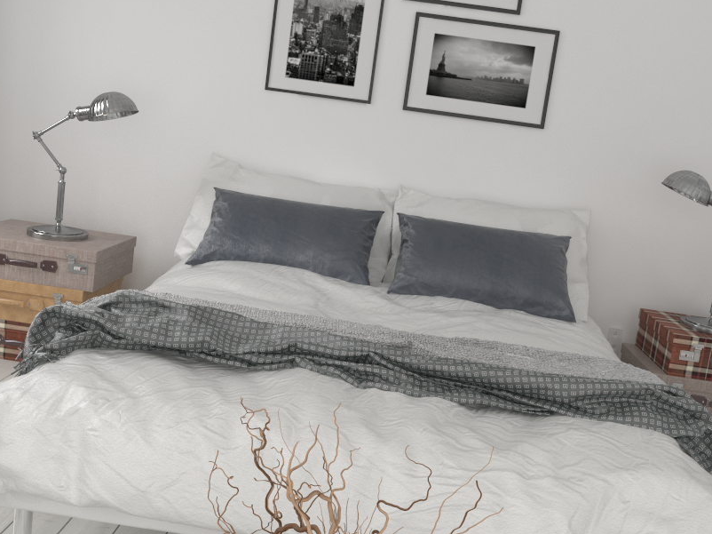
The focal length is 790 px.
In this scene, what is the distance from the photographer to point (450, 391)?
7.49 ft

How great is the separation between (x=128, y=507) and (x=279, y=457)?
14.5 inches

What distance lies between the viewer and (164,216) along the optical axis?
4.16 metres

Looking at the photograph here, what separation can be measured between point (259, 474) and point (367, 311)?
4.52 feet

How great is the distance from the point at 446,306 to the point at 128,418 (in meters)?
1.73

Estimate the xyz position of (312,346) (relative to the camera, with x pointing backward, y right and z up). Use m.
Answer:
(-2.32, -0.13, -0.23)

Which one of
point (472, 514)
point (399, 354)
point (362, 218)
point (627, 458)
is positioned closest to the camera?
point (472, 514)

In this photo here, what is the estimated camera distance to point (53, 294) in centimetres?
352

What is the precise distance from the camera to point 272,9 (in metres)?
3.95

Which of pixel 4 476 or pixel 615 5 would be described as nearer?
pixel 4 476

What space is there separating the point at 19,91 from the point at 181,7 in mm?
964

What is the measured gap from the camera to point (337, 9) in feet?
12.8

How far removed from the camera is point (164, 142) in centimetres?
410

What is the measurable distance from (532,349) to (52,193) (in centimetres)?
274

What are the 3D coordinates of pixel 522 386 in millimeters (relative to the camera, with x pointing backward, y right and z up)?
(-2247, 475, -339)

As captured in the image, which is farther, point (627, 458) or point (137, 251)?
point (137, 251)

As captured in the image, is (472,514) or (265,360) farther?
(265,360)

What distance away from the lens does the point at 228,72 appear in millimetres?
4015

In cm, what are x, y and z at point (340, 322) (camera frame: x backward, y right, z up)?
(-274, -5, -19)

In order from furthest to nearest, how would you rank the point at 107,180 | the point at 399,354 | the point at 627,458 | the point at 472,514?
the point at 107,180, the point at 399,354, the point at 627,458, the point at 472,514

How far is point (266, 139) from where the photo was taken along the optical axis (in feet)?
13.3

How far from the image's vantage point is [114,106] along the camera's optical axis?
3494mm

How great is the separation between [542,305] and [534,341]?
22.5 inches
